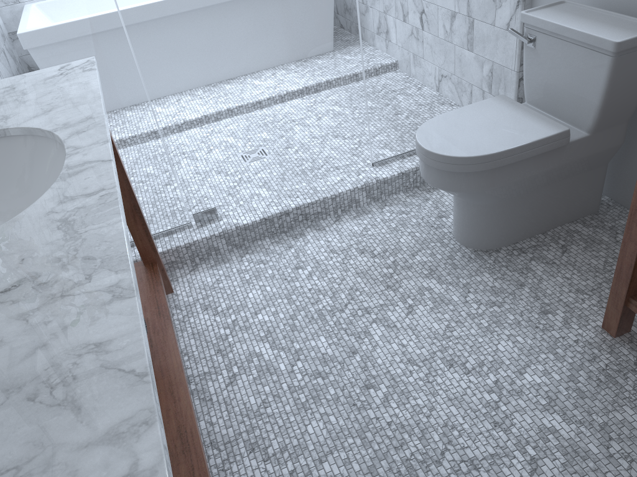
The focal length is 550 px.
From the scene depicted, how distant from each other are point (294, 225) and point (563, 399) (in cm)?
123

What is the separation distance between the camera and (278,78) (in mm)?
4771

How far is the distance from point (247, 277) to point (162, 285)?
345 millimetres

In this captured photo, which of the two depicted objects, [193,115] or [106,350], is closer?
[106,350]

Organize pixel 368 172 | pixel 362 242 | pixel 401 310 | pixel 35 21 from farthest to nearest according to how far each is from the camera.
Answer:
pixel 35 21, pixel 368 172, pixel 362 242, pixel 401 310

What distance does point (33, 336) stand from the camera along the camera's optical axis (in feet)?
2.35

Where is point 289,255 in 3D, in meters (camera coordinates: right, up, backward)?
(-0.12, -0.07, -2.20)

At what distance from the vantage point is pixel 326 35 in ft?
16.6

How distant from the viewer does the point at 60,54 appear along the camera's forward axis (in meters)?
4.62

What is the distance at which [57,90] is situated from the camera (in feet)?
4.93

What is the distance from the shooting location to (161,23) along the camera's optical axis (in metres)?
4.61

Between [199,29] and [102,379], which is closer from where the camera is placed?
[102,379]

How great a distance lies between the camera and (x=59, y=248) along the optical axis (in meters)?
0.87

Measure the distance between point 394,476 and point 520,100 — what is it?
1.82m

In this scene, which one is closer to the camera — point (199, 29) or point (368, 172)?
point (368, 172)

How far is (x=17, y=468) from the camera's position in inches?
22.0

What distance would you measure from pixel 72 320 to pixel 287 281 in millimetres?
1369

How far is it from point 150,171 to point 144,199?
27cm

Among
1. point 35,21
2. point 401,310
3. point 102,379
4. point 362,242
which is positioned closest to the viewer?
point 102,379

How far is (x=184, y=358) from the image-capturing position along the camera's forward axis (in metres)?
1.84

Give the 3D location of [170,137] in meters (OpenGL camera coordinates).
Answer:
(-1.20, 0.82, -4.46)

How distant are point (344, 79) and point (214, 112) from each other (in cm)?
118

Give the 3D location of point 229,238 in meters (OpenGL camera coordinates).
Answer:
(-0.36, 0.00, -2.25)
